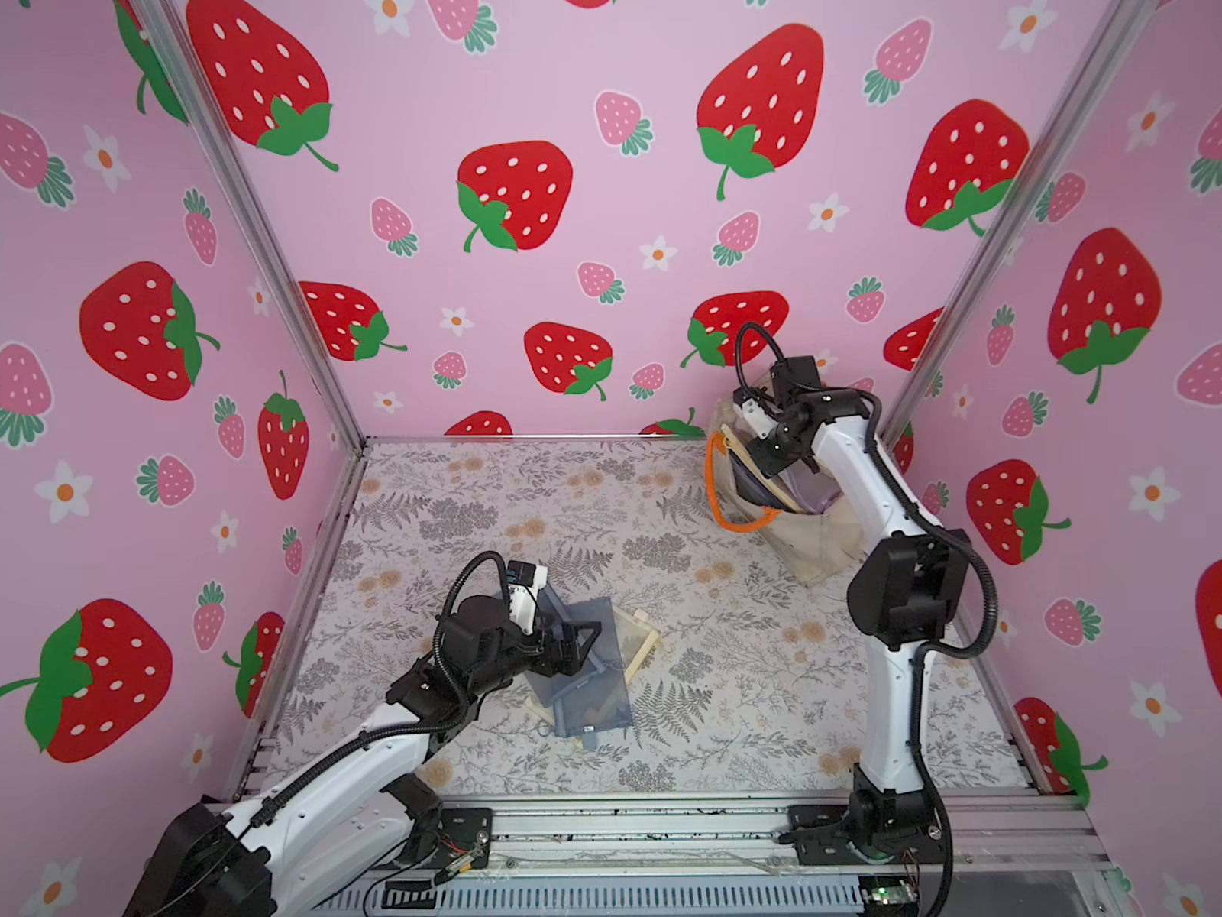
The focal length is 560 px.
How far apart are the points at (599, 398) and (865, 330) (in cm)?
53.5
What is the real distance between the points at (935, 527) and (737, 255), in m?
0.59
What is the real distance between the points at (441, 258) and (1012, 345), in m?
0.96
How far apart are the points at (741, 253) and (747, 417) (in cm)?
29.4
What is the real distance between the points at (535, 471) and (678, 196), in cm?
58.1
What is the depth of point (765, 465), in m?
0.89
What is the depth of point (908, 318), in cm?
105.5
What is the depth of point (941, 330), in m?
1.05
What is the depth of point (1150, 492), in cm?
67.6
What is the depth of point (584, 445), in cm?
123.9
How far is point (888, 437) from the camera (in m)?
1.25
